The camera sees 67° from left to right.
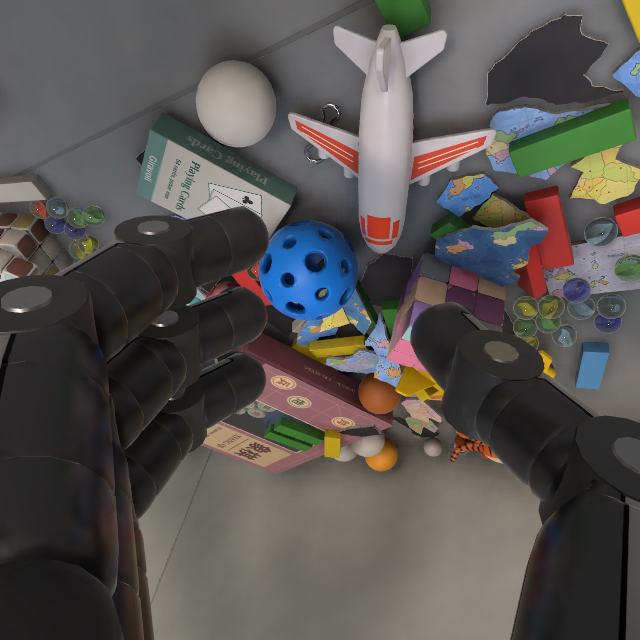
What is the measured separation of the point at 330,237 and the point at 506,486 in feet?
1.17

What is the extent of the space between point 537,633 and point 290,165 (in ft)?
0.88

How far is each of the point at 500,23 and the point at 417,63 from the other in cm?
3.9

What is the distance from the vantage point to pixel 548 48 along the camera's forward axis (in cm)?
20.3

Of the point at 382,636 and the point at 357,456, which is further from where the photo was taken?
the point at 357,456

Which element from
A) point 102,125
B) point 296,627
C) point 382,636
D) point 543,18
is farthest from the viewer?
point 296,627

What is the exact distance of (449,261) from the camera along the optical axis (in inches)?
11.82

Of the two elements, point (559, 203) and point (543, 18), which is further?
point (559, 203)

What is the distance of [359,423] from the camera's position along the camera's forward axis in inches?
18.68

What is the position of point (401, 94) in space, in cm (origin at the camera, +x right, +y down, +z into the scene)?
(3.6, -9.9, 21.1)

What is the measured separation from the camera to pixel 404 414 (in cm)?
51.7

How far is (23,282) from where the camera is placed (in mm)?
79

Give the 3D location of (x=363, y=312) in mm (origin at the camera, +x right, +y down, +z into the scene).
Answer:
(33, -6, 368)

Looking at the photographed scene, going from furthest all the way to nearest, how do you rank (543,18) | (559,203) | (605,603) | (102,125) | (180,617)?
(180,617) > (102,125) > (559,203) > (543,18) > (605,603)

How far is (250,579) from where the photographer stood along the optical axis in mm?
572

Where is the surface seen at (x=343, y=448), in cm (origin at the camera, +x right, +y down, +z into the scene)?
(2.7, 14.8, 55.5)

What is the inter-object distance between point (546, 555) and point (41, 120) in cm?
36.0

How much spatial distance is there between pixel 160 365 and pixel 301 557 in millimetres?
527

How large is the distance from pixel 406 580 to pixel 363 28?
48.6 centimetres

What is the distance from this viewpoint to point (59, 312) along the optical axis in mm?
72

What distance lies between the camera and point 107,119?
0.30 metres

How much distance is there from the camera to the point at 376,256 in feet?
1.09

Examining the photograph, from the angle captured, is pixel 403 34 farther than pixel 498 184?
No
